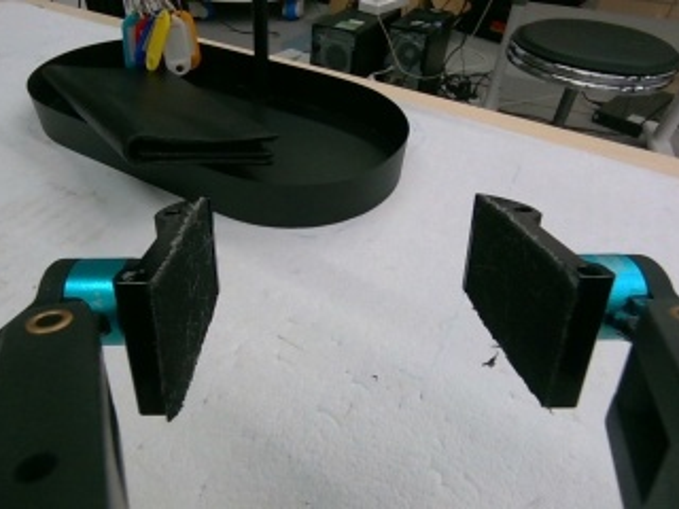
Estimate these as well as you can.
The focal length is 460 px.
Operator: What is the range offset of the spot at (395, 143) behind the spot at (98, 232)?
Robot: about 74 mm
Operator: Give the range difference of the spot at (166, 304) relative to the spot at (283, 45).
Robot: about -2159 mm
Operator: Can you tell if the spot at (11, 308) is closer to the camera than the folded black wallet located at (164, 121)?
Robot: yes
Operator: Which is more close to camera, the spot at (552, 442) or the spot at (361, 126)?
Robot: the spot at (552, 442)
